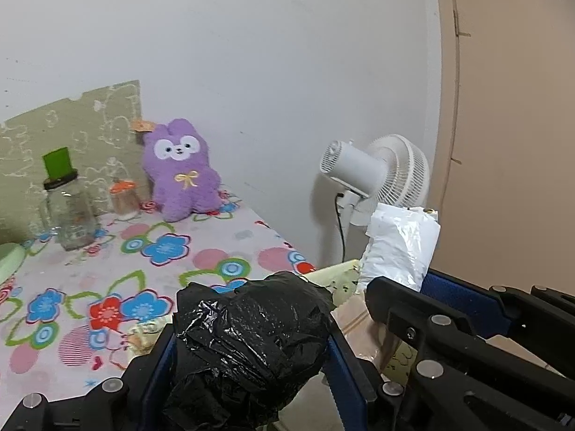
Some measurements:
Could you estimate how far the green lid is from the camera?
A. 0.274 metres B. 0.401 metres C. 0.588 metres D. 0.861 metres

B

Confirm or deny: the purple plush rabbit is wider than 0.05 metres.
A. Yes B. No

A

How far is the small orange-capped jar at pixel (124, 198) to the floral table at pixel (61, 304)?
A. 0.511 metres B. 0.364 metres C. 0.260 metres

C

